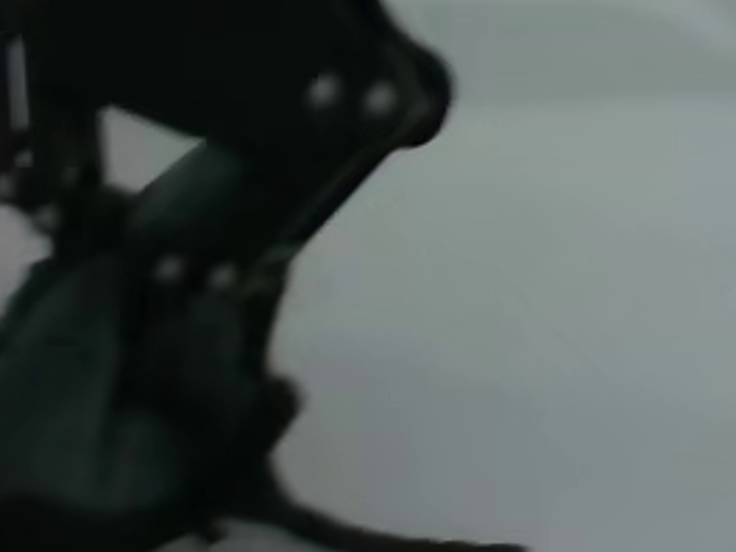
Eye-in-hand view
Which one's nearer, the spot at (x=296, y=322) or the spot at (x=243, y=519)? The spot at (x=243, y=519).
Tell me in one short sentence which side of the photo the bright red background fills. The background isn't bright red; it is pale grey, and it fills most of the right side.
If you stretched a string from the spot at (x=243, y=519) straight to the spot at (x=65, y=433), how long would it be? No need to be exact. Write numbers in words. Two inches.
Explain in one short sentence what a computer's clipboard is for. It temporarily holds copied or cut data so that it can be pasted elsewhere.
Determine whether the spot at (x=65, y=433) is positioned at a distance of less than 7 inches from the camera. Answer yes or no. No.
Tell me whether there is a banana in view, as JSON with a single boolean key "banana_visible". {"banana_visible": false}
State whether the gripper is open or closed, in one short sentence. It's not clear whether the gripper is open or closed, as the view is blurry and only part of it shows.
